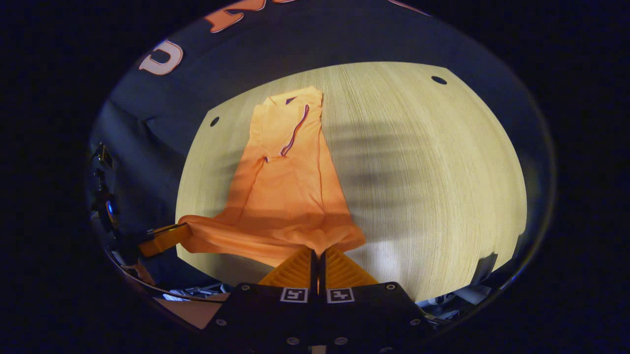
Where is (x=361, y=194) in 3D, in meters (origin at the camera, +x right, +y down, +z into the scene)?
(0.074, 0.025, 0.248)

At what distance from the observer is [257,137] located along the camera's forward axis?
0.363 m

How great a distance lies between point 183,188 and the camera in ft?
1.425

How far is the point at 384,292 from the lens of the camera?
58 millimetres

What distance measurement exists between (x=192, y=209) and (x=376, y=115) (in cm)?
58.4

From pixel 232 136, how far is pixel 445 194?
21.78 inches

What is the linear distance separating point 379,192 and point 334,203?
0.248 ft

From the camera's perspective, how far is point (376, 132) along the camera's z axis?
0.277 meters

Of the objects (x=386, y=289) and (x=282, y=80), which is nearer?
(x=386, y=289)

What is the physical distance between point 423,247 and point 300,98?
1.497ft

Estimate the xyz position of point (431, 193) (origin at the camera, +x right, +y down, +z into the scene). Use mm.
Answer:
(190, 23, 208)

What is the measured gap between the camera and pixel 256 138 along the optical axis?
364 millimetres

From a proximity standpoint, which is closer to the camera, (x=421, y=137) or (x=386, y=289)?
(x=386, y=289)

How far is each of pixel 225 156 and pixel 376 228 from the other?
1.405 ft

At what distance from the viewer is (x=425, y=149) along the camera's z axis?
235mm

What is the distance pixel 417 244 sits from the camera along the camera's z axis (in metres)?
0.190

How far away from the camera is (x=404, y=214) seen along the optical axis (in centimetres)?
21.3

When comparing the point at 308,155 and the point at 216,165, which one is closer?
the point at 308,155

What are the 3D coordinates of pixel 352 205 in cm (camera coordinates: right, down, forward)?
(5.8, 4.4, 24.7)

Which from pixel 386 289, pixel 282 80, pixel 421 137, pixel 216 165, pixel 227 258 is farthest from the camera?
pixel 282 80

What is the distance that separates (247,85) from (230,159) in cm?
39.5

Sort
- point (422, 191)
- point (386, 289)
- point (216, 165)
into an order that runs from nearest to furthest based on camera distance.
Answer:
point (386, 289)
point (422, 191)
point (216, 165)

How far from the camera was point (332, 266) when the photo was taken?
102 millimetres
